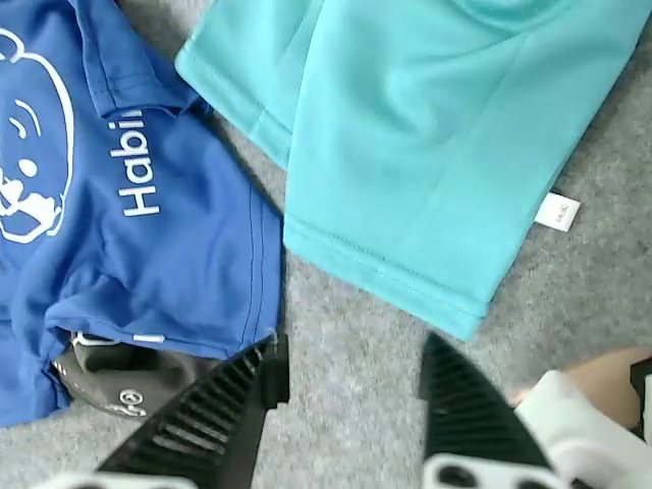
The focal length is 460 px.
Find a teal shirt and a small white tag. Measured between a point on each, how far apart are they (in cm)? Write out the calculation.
Teal shirt: pixel (422, 121), depth ≈ 21.9 cm
Small white tag: pixel (557, 211), depth ≈ 20.5 cm
Difference across the image ≈ 7.1 cm
Depth difference = 21.9 - 20.5 = 1.4 cm
Total distance = sqrt(difference across the image^2 + depth difference^2) = sqrt(7.1^2 + 1.4^2) = 7.2 cm
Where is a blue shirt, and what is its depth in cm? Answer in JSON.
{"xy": [141, 239], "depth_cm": 27.5}
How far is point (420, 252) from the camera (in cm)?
23.1
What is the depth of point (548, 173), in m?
0.203
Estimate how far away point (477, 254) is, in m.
0.221
